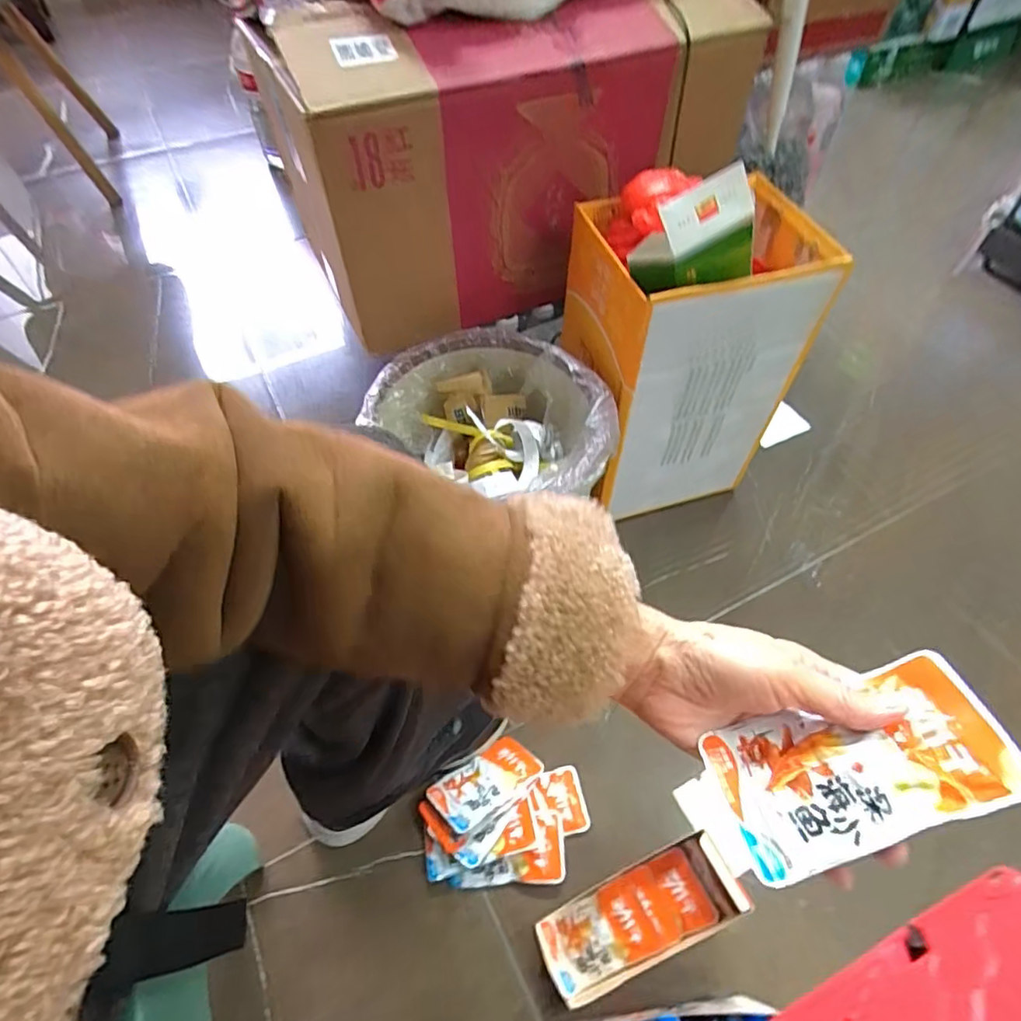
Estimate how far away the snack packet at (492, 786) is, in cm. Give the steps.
Opposite edges: (441, 818), (530, 751)
True span ≈ 12.8 cm
Span in pixels = √((530 − 441)² + (818 − 751)²) = 111 px
Focal length ≈ 590 px
Distance = focal length × true span / span in pixels = 590 × 12.8 / 111 = 68.0 cm
